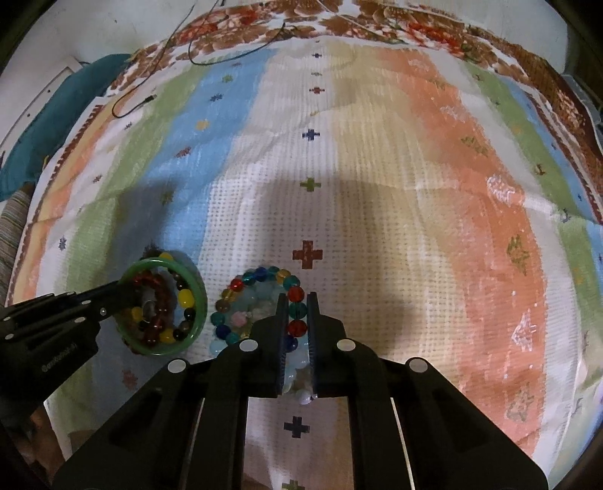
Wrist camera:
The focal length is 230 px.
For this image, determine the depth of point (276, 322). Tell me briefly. The depth of point (276, 322) is 9.2 cm.
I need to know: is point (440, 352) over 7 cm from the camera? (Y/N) Y
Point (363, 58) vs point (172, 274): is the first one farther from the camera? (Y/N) Y
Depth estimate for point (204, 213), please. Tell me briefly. From the lens, point (204, 213) is about 18.0 cm away.
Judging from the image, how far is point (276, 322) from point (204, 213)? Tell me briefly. Going straight from point (276, 322) to point (204, 213) covers 12.7 cm.
